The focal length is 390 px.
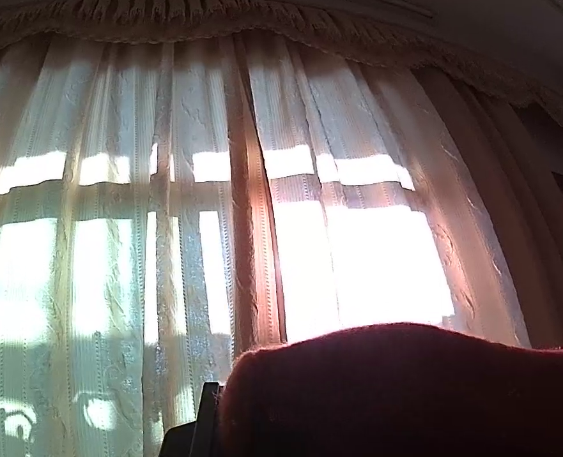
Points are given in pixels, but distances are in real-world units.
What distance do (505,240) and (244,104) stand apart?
2.585ft

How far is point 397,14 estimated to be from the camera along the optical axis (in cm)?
138.6

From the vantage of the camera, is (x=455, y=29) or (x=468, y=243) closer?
(x=468, y=243)

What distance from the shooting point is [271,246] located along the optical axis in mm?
802

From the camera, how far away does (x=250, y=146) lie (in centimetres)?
92.1

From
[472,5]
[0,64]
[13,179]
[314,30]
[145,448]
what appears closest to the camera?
[145,448]

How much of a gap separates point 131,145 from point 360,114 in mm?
637

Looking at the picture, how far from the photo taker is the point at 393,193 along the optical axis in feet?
3.217

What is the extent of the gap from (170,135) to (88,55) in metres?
0.406

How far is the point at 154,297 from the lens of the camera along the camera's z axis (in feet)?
2.364

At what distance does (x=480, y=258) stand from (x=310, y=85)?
2.305 feet

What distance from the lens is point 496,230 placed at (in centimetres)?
96.0

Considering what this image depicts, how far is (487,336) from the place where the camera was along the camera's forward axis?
85.4cm

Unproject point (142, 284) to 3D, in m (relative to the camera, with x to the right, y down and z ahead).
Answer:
(-0.279, 0.111, 0.752)

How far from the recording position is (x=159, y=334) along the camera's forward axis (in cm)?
64.7

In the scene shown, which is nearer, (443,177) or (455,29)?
(443,177)

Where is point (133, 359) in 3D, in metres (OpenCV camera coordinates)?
(-0.279, 0.245, 0.674)
